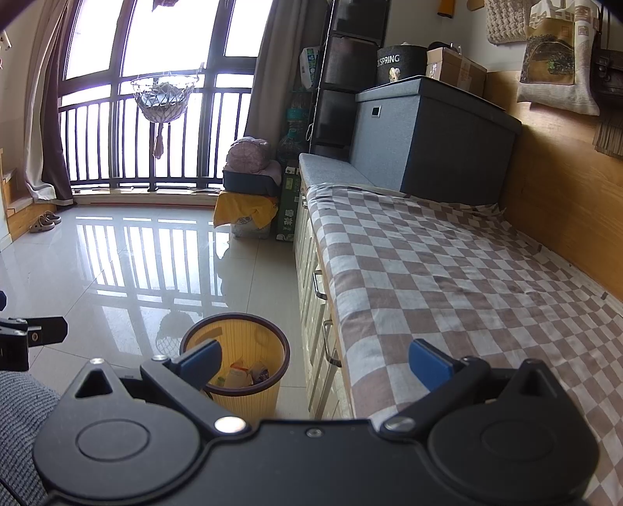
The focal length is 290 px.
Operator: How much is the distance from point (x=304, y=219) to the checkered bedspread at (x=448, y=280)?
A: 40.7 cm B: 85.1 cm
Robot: B
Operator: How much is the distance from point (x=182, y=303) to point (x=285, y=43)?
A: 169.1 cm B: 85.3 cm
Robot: A
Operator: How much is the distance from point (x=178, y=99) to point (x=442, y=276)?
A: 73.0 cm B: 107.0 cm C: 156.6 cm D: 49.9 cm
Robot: C
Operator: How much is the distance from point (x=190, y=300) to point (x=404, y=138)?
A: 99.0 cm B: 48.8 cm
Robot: A
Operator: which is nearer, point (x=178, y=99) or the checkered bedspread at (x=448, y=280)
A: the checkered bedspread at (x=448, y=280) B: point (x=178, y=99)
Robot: A
